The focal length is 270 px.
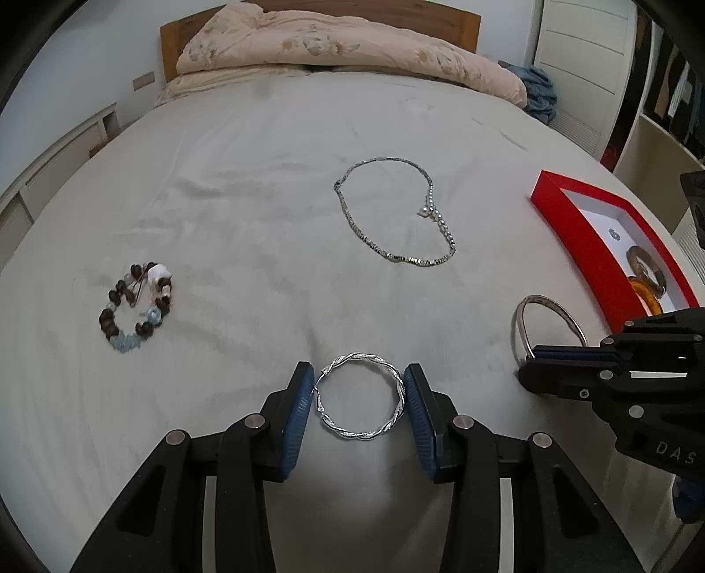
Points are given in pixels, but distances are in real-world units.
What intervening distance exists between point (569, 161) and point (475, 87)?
81.8cm

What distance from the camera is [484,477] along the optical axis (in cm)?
5.3

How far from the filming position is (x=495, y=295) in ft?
0.508

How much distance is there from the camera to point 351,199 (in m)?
0.205

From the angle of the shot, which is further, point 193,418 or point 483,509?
point 193,418

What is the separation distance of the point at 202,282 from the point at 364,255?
104 millimetres

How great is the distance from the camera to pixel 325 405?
113 millimetres

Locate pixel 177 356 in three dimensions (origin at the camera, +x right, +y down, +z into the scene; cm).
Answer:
(-9.6, 3.0, 11.9)

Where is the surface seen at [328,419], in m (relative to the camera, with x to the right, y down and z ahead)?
(-0.013, 0.051, 0.108)

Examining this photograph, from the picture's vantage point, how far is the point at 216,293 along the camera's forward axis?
0.476 ft

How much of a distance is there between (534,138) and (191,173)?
2.224 ft

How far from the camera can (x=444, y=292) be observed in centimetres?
15.3

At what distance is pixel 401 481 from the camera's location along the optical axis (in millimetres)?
94

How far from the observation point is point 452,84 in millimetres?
886

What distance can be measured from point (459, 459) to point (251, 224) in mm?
190

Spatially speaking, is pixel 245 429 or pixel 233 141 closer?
pixel 245 429

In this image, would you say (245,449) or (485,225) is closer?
(245,449)
